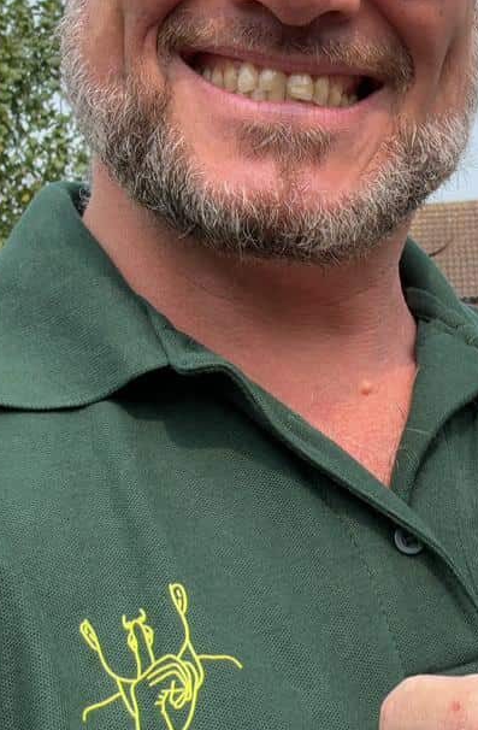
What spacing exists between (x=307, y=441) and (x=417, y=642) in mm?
222

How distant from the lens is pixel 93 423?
130 cm

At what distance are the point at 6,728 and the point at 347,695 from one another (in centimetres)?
31

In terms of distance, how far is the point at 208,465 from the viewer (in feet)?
4.25

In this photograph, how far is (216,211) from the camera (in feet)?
4.78

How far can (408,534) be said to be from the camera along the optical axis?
1291mm

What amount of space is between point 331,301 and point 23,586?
1.96 ft

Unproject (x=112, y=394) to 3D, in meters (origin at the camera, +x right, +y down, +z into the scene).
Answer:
(-0.13, 0.03, 1.33)

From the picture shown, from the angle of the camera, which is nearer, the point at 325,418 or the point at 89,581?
the point at 89,581

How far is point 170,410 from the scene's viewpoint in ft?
4.41

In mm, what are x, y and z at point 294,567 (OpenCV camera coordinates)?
(54, 194, 1245)

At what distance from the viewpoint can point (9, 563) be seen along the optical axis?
1.18 m

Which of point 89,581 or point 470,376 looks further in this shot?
point 470,376

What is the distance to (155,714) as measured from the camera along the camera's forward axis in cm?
115

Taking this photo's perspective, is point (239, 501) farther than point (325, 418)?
No

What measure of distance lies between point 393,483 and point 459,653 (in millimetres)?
216

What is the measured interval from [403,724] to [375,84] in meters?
0.81

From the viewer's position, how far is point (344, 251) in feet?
4.98

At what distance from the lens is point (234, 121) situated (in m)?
1.47

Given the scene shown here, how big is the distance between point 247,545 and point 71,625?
185 mm

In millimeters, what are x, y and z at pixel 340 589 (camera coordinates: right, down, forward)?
(98, 215, 1242)
